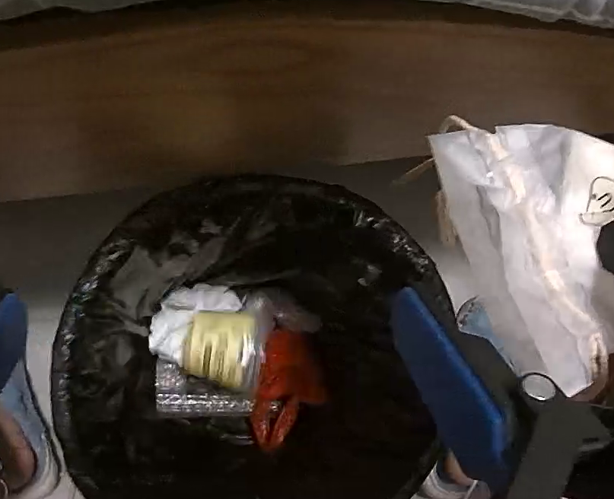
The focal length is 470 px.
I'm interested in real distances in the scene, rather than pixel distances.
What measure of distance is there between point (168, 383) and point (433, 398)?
0.416m

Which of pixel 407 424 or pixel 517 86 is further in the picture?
pixel 407 424

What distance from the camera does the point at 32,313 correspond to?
471 millimetres

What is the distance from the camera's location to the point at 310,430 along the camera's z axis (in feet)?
1.477

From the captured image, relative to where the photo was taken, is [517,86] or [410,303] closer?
[410,303]

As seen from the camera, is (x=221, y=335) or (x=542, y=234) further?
(x=221, y=335)

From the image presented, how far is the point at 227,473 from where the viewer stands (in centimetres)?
37.9

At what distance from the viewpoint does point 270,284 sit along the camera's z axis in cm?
46.2

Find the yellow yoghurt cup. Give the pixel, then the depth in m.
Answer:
[215,348], 0.459 m

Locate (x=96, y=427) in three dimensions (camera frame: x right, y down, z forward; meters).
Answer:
(-0.138, 0.130, 0.286)

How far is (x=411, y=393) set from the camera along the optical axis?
0.349 metres

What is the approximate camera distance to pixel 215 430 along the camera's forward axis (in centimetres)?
49.0

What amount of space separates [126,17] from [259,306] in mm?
373

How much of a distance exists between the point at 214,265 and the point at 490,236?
0.310m

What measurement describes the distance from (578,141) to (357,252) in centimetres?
20.8

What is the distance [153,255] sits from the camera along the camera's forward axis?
1.031ft

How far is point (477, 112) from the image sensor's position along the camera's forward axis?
289 millimetres

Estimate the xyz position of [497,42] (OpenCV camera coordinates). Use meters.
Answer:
(0.100, -0.096, 0.203)

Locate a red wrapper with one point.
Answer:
(283,391)

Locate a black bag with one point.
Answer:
[402, 255]
